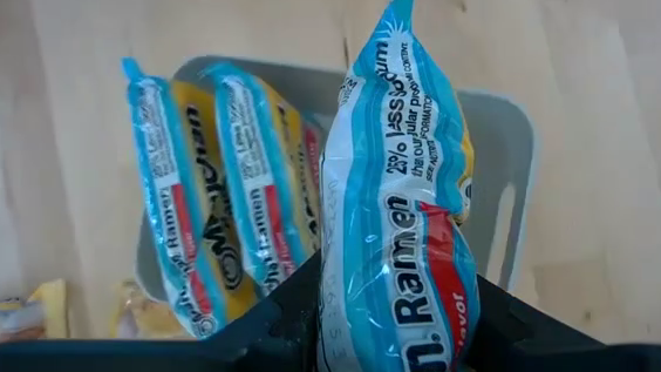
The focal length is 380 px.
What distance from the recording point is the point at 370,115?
0.08 meters

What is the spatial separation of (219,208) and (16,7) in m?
0.29

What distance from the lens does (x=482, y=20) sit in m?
0.27

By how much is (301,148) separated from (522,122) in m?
0.17

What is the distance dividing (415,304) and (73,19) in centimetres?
36.0

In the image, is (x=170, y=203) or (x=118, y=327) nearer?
(x=170, y=203)

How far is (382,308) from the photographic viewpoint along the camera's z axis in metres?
0.06

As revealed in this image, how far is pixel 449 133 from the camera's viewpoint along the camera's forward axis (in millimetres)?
84

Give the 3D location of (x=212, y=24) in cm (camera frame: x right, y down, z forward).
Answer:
(-8.9, -12.3, 29.2)

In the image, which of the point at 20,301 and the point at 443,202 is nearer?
the point at 443,202

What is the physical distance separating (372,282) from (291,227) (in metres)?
0.10

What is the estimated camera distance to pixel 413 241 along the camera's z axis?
0.07 meters

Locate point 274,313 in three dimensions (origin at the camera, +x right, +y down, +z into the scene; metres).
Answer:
(-0.010, 0.023, 0.067)

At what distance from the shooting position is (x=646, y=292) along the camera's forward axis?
24.5cm

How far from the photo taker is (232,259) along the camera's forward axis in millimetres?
172

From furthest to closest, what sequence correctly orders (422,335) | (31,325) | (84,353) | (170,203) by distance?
(31,325)
(170,203)
(422,335)
(84,353)

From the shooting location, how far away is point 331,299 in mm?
69

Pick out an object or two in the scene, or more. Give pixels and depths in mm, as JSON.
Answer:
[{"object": "blue-edged ramen packet", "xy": [399, 204], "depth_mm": 73}, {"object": "grey tray", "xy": [513, 170], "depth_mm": 259}]
